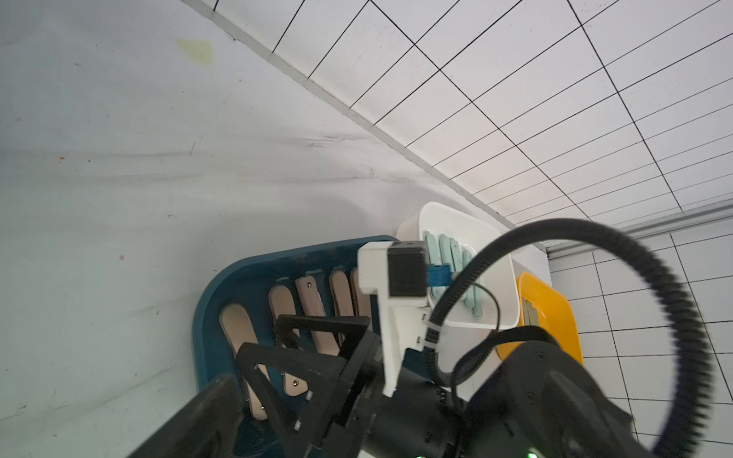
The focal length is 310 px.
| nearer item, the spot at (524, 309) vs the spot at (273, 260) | the spot at (273, 260) |
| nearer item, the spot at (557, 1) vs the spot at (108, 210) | the spot at (108, 210) |
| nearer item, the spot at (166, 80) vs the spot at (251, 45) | the spot at (166, 80) |
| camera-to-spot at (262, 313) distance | 12.4 inches |
